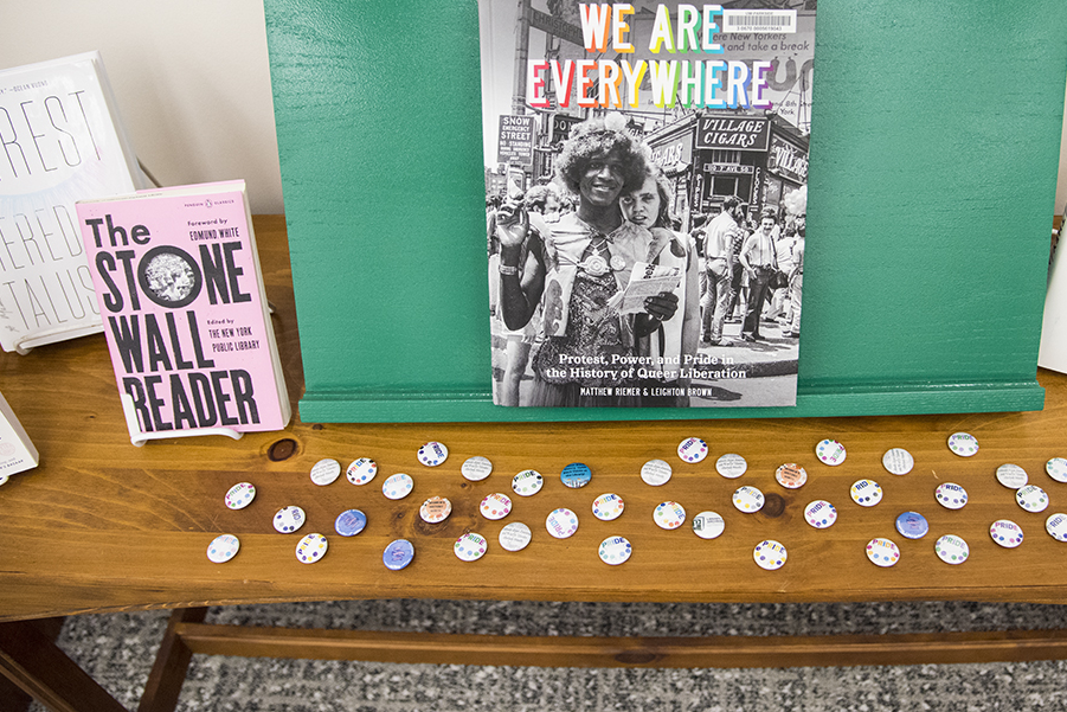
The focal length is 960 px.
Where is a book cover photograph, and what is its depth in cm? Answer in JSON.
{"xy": [647, 193], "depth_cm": 66.3}
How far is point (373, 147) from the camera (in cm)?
68.0
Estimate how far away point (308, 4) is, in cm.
65.6
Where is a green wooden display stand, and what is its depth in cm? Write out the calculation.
Location: (873, 152)
Endpoints: (282, 164), (1055, 158)
Size in the image = √((1055 - 282)² + (164 - 158)²) = 773 px
Real size ≈ 55.0 cm
Distance from the camera = focal length · real size / size in the image = 960 · 55.0 / 773 = 68.3 cm
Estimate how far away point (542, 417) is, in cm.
72.6
